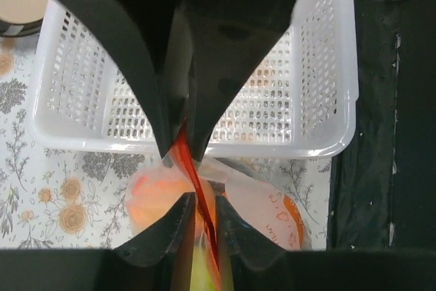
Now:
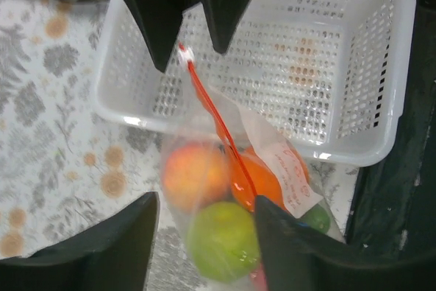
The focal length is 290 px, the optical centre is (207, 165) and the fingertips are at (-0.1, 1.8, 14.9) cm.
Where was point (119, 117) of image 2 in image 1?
[64, 143]
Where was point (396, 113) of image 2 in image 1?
[353, 96]
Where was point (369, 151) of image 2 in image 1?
[332, 140]
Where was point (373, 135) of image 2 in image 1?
[334, 123]
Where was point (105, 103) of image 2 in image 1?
[45, 130]
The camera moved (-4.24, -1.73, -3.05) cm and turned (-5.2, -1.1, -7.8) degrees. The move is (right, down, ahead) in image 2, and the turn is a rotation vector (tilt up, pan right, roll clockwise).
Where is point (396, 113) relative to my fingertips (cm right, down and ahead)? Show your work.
Same point in image 1: (353, 96)
Lens distortion: small
With the camera's turn undone = (353, 96) rotated by (5.2, 1.1, 7.8) degrees = (374, 89)
Parallax in y = 89 − 113 = -24 px
Pixels from centre = 89 − 165 = -76 px
Depth = (focal length × move down − pixels from centre × move ahead) / parallax = (290 × (-1.73) − (-76) × (-3.05)) / (-24) = (-501.7 − 231.8) / (-24) = -733.5 / (-24) = 30.6 cm
Right of the camera ≈ 20.3 cm
Down from the camera ≈ -5.6 cm
Offset = (right, down, depth) − fingertips = (20.3, -5.6, 30.6) − (-0.1, 1.8, 14.9) = (20.4, -7.4, 15.7) cm
Between the fingers? no
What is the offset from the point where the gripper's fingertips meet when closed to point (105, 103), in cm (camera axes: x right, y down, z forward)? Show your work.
Same point in image 1: (45, 130)
Lens distortion: small
With the camera's turn undone = (45, 130) rotated by (5.2, 1.1, 7.8) degrees = (57, 82)
Parallax in x = 57 − 105 = -48 px
Pixels from centre = 57 − 207 = -150 px
Depth = (focal length × move right − pixels from centre × move ahead) / parallax = (290 × (-4.24) − (-150) × (-3.05)) / (-48) = (-1229.6 − 457.5) / (-48) = -1687.1 / (-48) = 35.1 cm
Right of the camera = (x − centre x) × depth / focal length = (105 − 207) × 35.1 / 290 = -12.3 cm
Down from the camera = (y − centre y) × depth / focal length = (103 − 165) × 35.1 / 290 = -7.5 cm
Offset = (right, down, depth) − fingertips = (-12.3, -7.5, 35.1) − (-0.1, 1.8, 14.9) = (-12.2, -9.3, 20.2) cm
Between the fingers? no
